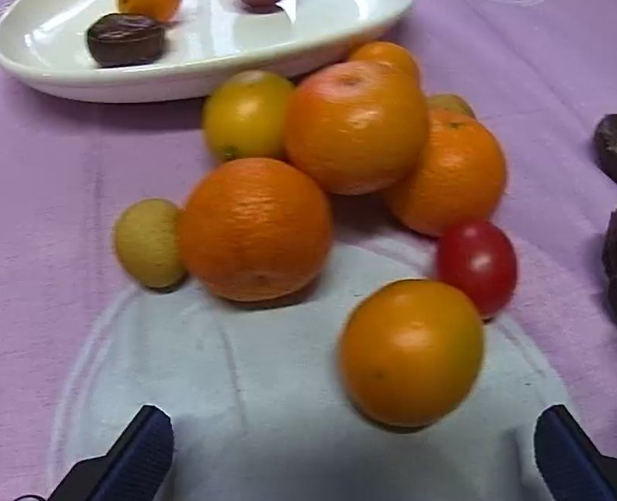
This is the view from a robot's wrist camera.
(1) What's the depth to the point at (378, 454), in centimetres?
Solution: 11.8
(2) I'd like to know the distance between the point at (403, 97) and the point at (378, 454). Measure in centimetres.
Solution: 9.9
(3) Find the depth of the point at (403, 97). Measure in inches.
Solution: 5.0
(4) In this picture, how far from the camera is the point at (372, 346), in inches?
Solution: 4.3
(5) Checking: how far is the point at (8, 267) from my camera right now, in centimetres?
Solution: 15.3
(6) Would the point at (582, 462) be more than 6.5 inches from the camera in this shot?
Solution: nope
